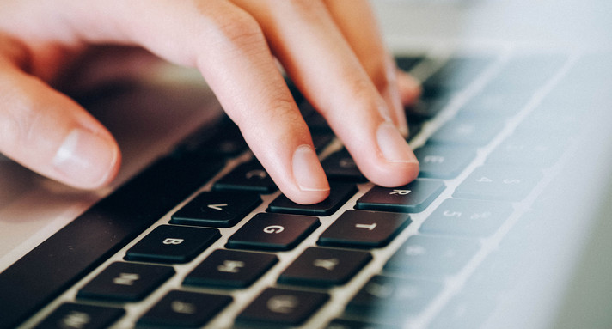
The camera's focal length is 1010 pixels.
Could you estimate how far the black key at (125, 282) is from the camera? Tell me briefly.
Around 0.203 meters.

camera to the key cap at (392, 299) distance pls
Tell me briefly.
The key cap at (392, 299) sits about 0.186 meters away.

